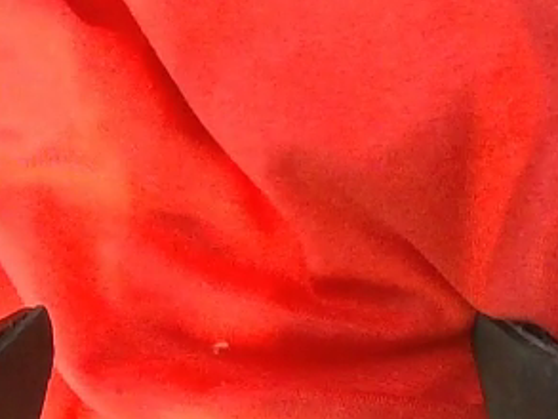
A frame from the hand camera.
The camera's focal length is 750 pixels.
Give me the depth of the spot at (96, 31). Measure in inches.
6.3 in
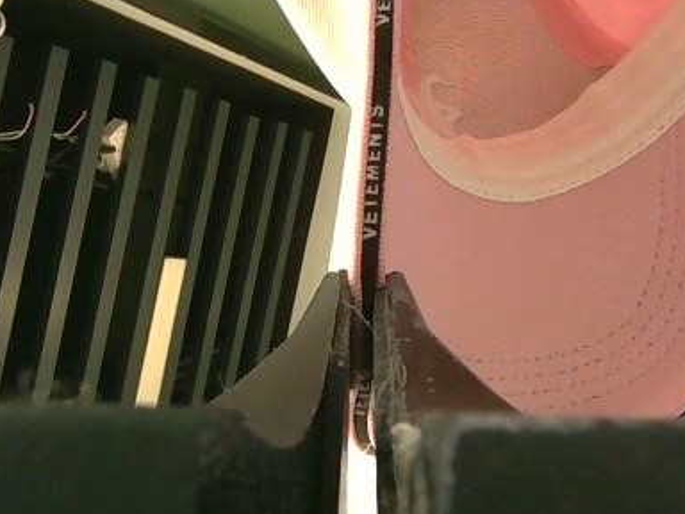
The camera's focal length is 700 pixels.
Give me the depth of the spot at (498, 247). Measure in inches.
8.1 in
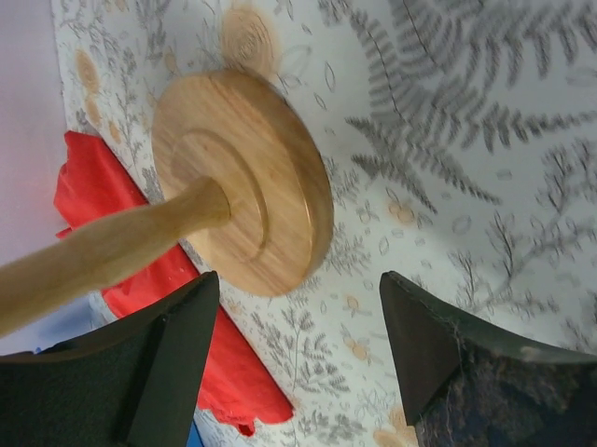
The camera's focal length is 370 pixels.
Give me the depth of the spot at (420, 390). Measure in inches.
3.9 in
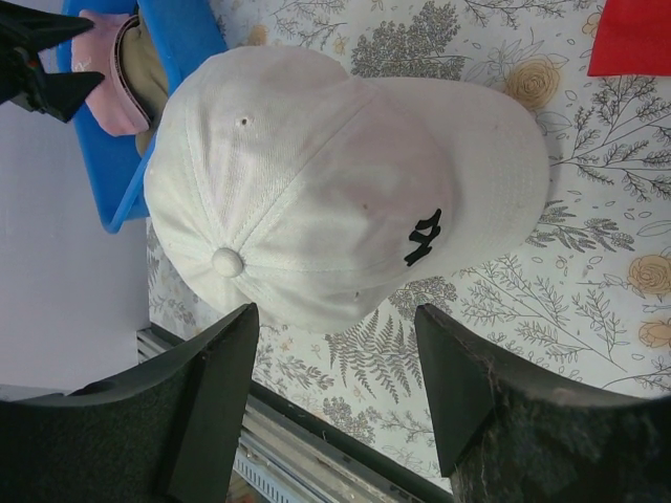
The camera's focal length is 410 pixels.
Give me the depth of the spot at (115, 172). Measure in inches.
26.0 in
